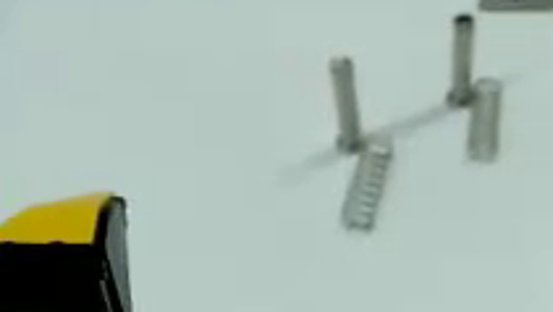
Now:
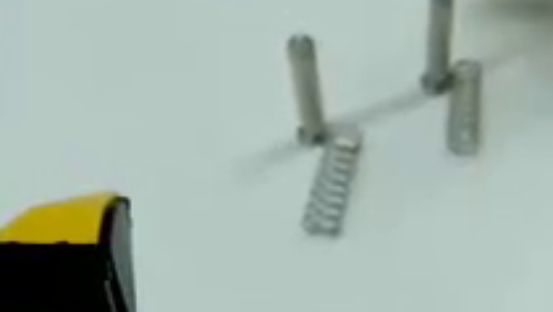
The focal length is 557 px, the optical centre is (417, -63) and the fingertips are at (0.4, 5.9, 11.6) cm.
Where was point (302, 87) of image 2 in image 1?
[341, 102]
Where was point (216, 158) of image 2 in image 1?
[261, 166]
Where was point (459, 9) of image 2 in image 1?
[480, 33]
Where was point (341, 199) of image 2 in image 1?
[374, 201]
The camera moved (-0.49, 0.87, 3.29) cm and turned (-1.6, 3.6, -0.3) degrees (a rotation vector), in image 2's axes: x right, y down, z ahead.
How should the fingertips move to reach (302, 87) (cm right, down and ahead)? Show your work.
Same point in image 1: (341, 102)
Lens distortion: small
Corrected for the turn = (341, 102) rotated by (1.6, -3.6, 0.3) degrees = (305, 86)
Parallax in x = 305 - 302 = 3 px, too small to triangulate
Estimated depth ≈ 22.7 cm
Right of the camera ≈ -4.9 cm
Down from the camera ≈ 6.4 cm
Offset = (right, down, depth) - fingertips = (-4.9, 6.4, 22.7) - (0.4, 5.9, 11.6) = (-5.3, 0.5, 11.1) cm
Would closing now pinch that exact spot? no
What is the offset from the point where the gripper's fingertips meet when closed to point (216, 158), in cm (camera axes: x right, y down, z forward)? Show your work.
Same point in image 1: (261, 166)
Lens distortion: too large to triangulate
Estimated depth ≈ 23.2 cm
Right of the camera ≈ -9.3 cm
Down from the camera ≈ 10.3 cm
Offset = (right, down, depth) - fingertips = (-9.3, 10.3, 23.2) - (0.4, 5.9, 11.6) = (-9.7, 4.4, 11.6) cm
Would closing now pinch that exact spot? no
